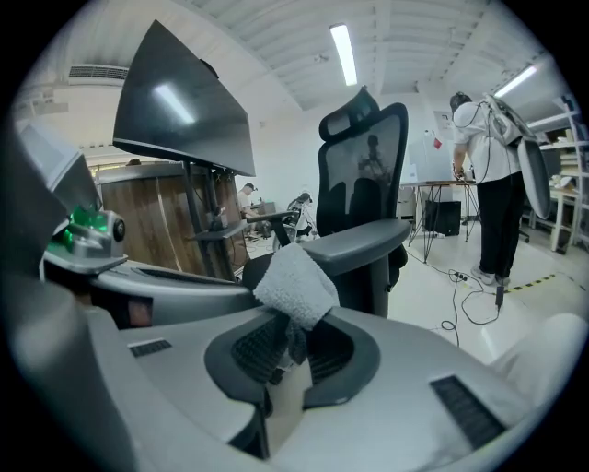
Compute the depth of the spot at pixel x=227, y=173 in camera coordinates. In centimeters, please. about 104.2 centimeters
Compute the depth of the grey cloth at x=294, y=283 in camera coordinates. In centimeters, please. about 9.1 centimeters
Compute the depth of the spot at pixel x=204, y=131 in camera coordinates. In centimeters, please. about 59.3 centimeters
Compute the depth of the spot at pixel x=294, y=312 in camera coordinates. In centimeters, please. about 8.3 centimeters
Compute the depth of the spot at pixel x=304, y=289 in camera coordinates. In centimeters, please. about 8.9 centimeters
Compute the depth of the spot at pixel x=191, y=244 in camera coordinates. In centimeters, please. about 82.6 centimeters
